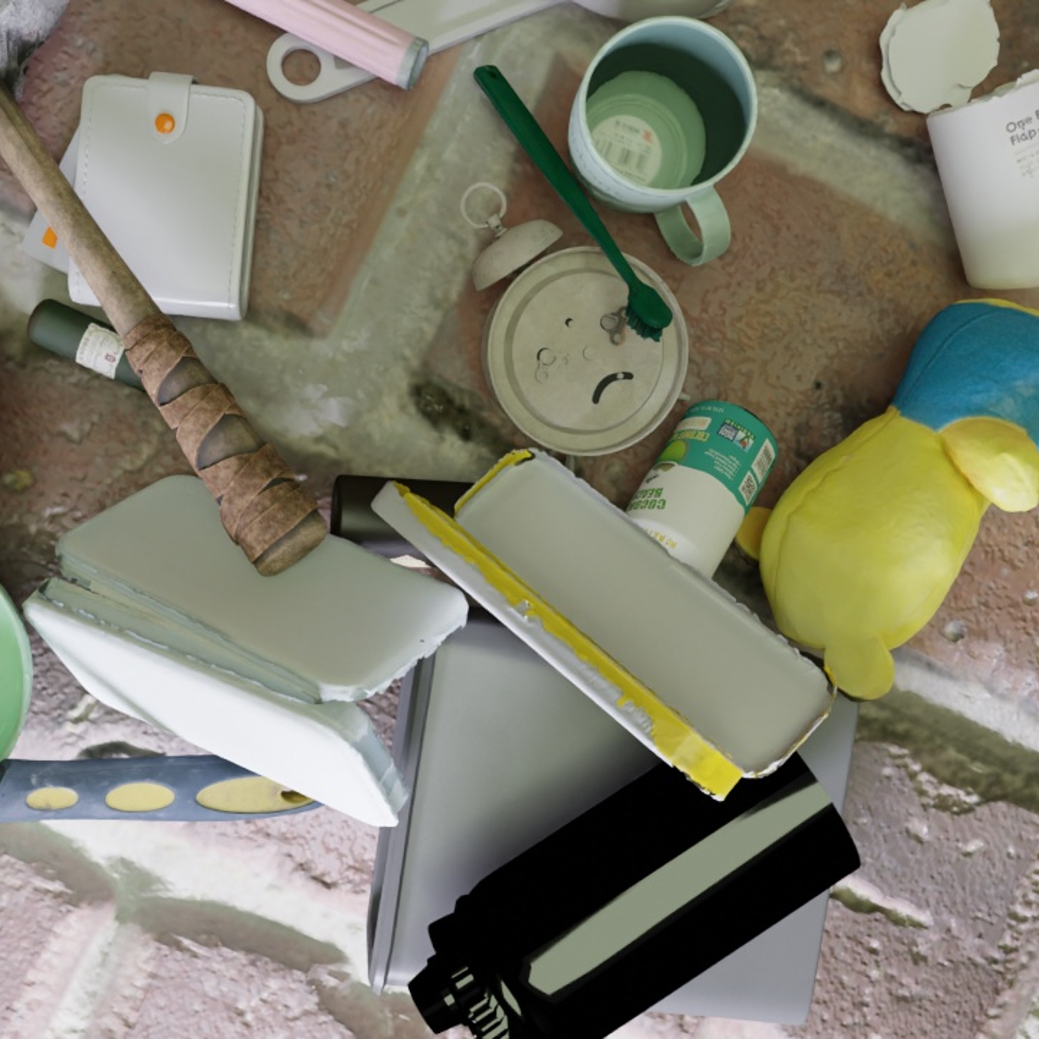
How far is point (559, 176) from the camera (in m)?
0.65
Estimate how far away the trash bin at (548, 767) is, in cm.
68.3
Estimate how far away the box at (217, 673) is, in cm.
63.8
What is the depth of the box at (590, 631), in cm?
59.3
